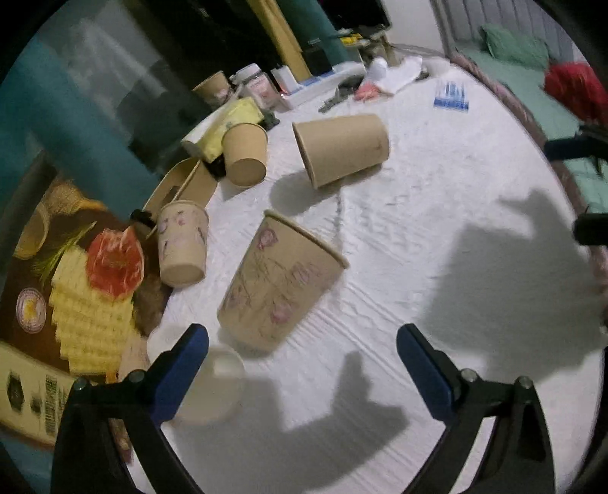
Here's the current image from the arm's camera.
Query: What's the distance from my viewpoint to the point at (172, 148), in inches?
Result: The point at (172, 148) sits about 35.7 inches away.
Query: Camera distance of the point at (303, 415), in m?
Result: The point at (303, 415) sits about 0.144 metres away.
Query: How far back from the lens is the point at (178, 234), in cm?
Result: 23.4 centimetres.
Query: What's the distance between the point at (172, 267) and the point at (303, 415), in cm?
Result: Best guess: 19.0 centimetres.
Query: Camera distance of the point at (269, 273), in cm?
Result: I'd estimate 14.1 centimetres.
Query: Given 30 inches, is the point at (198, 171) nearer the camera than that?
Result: yes
